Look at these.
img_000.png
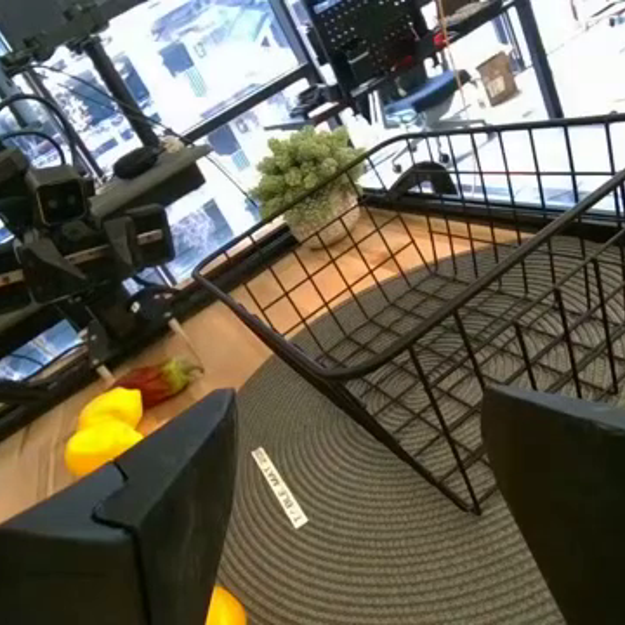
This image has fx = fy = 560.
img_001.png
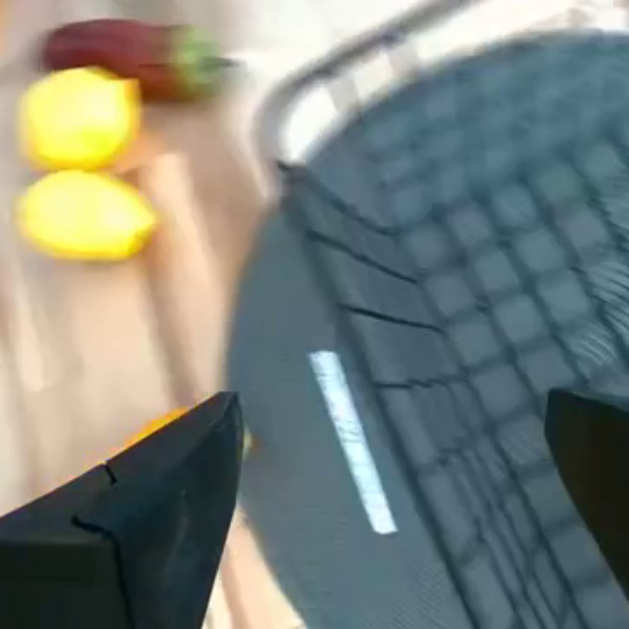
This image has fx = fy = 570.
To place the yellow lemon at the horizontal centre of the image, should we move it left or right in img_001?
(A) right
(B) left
(A) right
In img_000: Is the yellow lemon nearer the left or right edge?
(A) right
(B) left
(B) left
